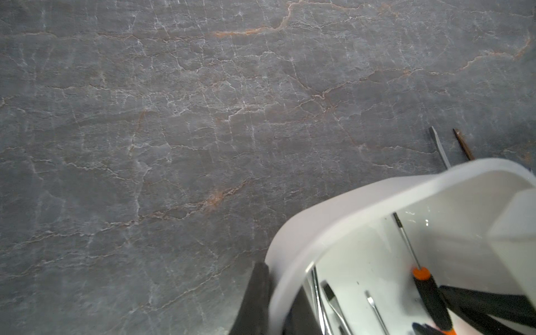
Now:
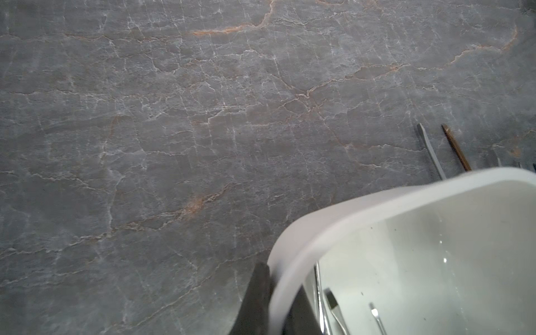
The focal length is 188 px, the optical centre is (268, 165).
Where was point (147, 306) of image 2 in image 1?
[171, 290]
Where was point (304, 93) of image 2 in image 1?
[320, 94]
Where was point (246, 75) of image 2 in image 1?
[265, 76]
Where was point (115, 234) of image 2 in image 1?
[143, 222]
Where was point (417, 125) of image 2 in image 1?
[429, 128]
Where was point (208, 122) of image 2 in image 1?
[228, 120]
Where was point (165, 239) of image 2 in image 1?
[188, 228]
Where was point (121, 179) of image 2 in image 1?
[148, 171]
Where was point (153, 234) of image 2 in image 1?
[177, 223]
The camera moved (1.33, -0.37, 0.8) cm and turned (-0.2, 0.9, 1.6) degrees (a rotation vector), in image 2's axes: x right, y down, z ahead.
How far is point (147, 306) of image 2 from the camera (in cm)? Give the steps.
In image 1: (171, 290)
Lens distortion: small, but non-square pixels can throw off triangulation
Depth by eye ≈ 13.7 cm
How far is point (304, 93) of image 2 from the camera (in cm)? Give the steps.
In image 1: (320, 94)
Lens distortion: small
With the camera's turn undone = (320, 94) rotated by (0.2, -0.9, -1.6) degrees = (315, 92)
Parallax in x = 315 - 304 = 11 px
Pixels from centre = 315 - 268 = 47 px
Depth = (focal length * move right - pixels from centre * move ahead) / parallax = (188 * 1.33 - 47 * 0.8) / 11 = (250.04 - 37.6) / 11 = 212.44 / 11 = 19.3 cm
